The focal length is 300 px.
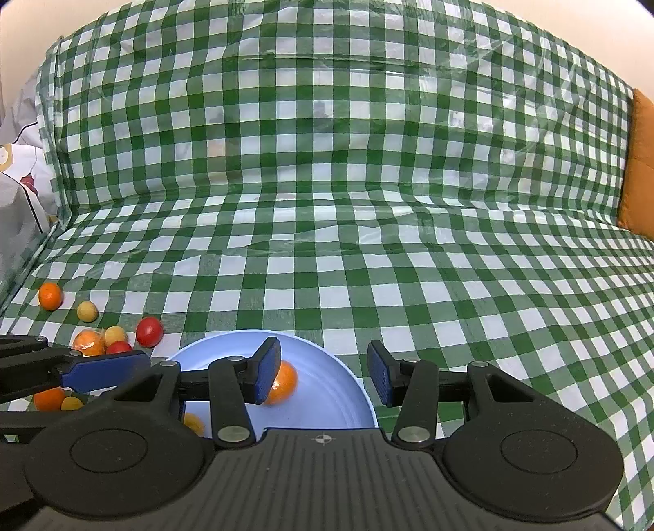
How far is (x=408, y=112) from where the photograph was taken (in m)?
0.468

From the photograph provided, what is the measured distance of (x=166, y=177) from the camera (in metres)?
0.486

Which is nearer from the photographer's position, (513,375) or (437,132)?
(513,375)

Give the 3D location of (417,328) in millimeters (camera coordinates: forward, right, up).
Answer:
(321, 102, -60)

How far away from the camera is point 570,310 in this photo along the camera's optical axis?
0.336 meters

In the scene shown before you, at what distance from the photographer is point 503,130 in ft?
1.573

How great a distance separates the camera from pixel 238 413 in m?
0.064

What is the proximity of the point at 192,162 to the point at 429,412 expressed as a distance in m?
0.545

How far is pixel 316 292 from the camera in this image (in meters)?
0.351

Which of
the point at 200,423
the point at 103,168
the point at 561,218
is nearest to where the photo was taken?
the point at 200,423

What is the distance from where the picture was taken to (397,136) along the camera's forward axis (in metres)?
0.491

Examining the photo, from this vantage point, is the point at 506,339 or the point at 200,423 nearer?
the point at 200,423

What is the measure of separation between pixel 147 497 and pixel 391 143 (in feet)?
1.829

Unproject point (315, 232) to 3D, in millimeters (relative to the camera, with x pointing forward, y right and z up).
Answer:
(436, -13, 60)

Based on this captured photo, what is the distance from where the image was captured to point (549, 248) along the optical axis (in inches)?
17.62

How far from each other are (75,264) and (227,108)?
0.361m

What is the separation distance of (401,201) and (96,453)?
0.528 meters

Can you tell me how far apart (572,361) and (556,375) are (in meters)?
0.040

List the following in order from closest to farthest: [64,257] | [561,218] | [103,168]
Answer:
[64,257], [103,168], [561,218]

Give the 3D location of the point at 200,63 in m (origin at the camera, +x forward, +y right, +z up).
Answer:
(0.394, -0.211, 0.357)

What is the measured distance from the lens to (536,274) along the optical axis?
0.393m

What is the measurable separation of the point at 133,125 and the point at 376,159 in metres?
0.453
